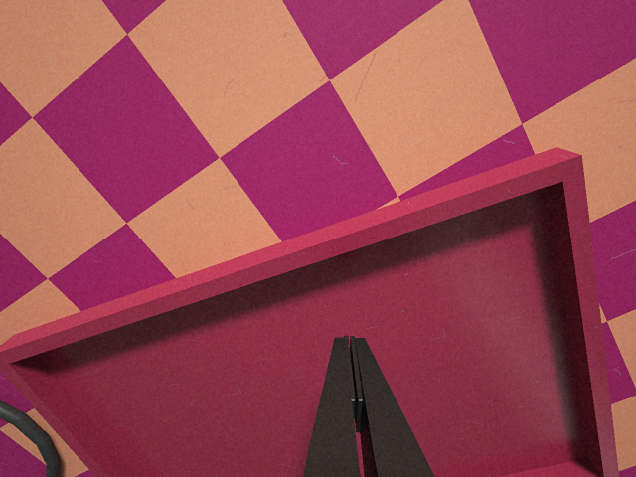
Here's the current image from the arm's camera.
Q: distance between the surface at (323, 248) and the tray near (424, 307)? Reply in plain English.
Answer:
Going straight from the surface at (323, 248) to the tray near (424, 307) covers 5.5 cm.
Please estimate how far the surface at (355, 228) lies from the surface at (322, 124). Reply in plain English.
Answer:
The Euclidean distance from the surface at (355, 228) to the surface at (322, 124) measures 3.9 cm.
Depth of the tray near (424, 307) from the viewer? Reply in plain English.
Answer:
From the lens, the tray near (424, 307) is about 15.8 cm away.
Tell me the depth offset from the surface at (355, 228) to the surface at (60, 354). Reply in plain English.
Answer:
Seen from the camera, the surface at (60, 354) lies further off than the surface at (355, 228) by about 4.0 cm.
